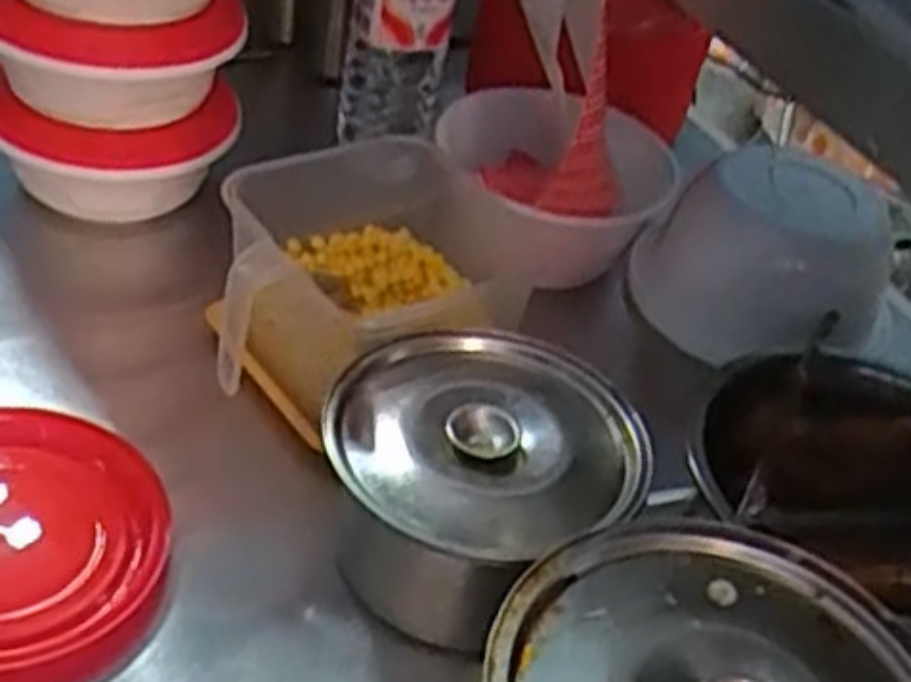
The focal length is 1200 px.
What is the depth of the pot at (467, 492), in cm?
60.1
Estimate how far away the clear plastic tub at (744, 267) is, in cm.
80.1
